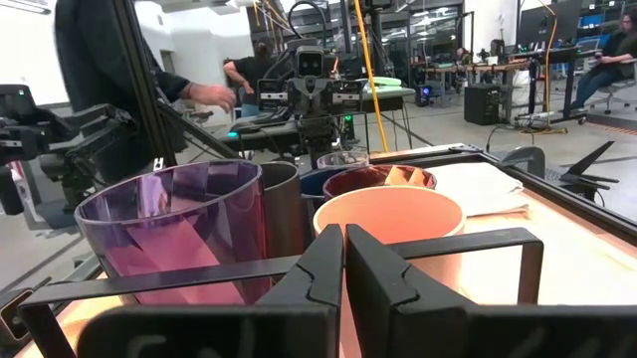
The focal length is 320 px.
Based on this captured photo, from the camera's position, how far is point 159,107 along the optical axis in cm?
70.8

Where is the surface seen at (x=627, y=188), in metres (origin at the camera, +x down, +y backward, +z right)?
(0.050, -2.256, 2.205)

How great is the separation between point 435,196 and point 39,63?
4.836m

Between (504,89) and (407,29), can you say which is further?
(407,29)

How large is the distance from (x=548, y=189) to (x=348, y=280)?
57.2 cm

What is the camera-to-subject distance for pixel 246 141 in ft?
4.065

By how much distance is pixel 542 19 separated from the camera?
3.770 metres

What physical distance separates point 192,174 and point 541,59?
481.1 centimetres

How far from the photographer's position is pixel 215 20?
178.35 inches

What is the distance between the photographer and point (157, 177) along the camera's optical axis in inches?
7.94

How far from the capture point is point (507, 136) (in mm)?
3661

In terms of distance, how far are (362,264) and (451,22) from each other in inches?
219.86

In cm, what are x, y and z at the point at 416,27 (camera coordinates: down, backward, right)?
(-228.9, -475.2, 149.2)

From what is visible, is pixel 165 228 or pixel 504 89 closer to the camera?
pixel 165 228

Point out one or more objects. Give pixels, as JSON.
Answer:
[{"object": "person", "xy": [109, 69]}]

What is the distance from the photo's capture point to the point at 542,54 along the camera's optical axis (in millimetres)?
3781

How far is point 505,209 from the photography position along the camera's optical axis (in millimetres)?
495

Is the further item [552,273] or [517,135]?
[517,135]
